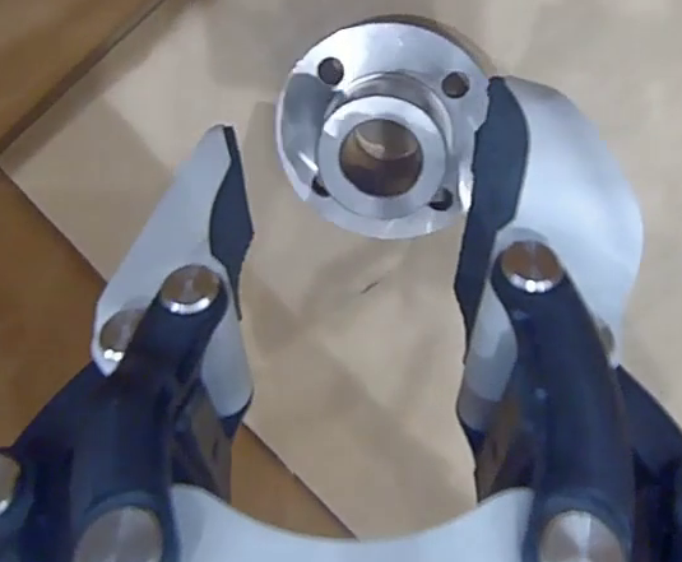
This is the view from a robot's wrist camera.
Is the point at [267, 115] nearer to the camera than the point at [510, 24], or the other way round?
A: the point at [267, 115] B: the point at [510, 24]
B
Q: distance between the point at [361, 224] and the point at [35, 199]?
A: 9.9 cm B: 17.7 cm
A
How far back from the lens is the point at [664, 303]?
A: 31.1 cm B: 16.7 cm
B
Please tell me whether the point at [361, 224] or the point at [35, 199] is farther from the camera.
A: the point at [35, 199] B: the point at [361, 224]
A
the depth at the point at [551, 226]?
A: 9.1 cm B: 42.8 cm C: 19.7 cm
A
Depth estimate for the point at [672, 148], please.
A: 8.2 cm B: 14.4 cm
B
